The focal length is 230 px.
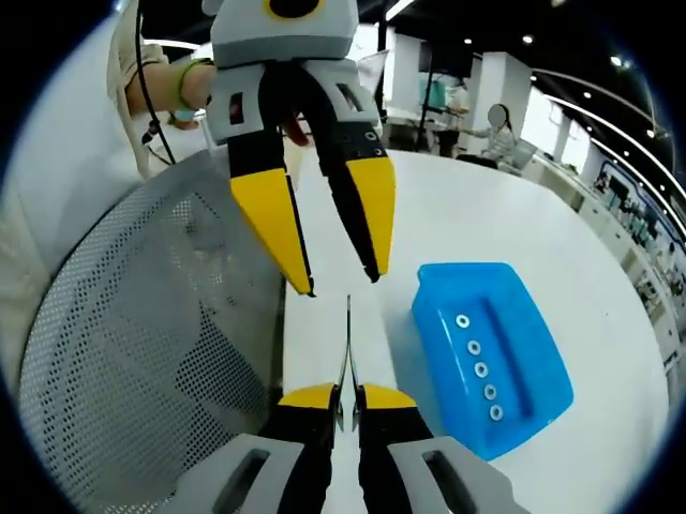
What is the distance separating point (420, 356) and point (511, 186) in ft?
2.410

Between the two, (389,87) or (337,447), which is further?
(389,87)

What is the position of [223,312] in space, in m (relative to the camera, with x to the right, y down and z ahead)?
(-0.106, 0.032, 0.175)

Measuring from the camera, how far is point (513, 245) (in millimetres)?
323

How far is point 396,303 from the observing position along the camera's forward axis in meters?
0.228

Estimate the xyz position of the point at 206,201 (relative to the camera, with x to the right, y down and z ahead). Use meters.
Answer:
(-0.130, -0.068, 0.173)

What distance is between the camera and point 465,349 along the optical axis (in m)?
0.189

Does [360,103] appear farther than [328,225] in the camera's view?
No

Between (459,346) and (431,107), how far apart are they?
73.63 inches

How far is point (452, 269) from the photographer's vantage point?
197 mm

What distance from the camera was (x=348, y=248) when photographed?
0.283 metres

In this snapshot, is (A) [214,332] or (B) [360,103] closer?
(B) [360,103]

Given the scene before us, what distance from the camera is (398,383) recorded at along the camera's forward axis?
0.171 metres

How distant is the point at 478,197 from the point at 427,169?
163mm

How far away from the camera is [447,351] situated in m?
0.150

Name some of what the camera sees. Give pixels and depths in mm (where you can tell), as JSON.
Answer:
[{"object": "blue tray", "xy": [531, 359], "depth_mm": 154}, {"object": "tweezers", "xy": [348, 343]}, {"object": "mesh chair", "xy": [140, 354]}]

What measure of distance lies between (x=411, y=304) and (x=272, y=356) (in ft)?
0.499

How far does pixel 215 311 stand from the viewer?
0.168 m
